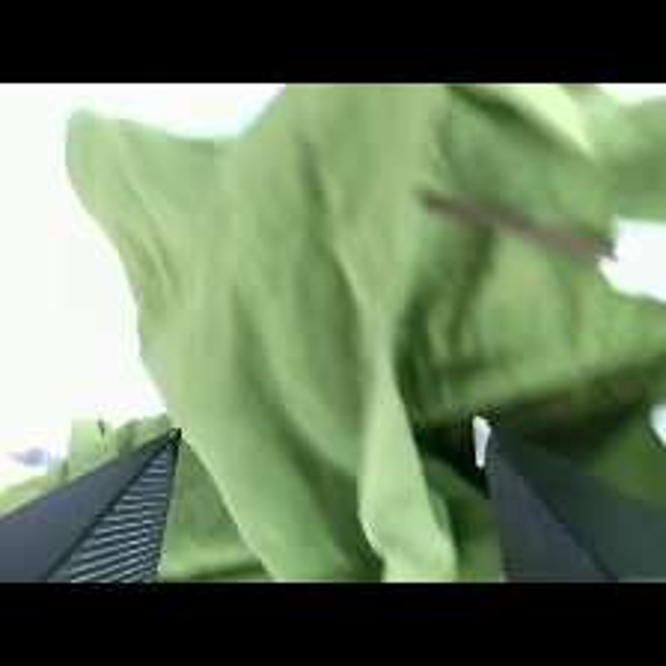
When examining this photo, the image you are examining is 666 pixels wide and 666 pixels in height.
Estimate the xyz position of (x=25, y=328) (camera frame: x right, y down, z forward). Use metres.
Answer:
(-0.207, -0.012, 0.517)

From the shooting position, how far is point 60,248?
535 millimetres

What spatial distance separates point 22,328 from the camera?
51.7 cm

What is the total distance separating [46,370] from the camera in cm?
51.2

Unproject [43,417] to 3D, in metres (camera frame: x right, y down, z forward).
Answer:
(-0.188, 0.051, 0.500)

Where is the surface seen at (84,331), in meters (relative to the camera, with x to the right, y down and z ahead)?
(-0.168, -0.010, 0.529)

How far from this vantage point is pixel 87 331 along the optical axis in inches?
20.87

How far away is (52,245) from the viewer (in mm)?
533

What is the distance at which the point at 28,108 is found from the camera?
50.8cm

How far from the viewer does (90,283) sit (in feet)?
1.767

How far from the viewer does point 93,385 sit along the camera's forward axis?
20.41 inches

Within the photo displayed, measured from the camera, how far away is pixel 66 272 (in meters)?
0.535
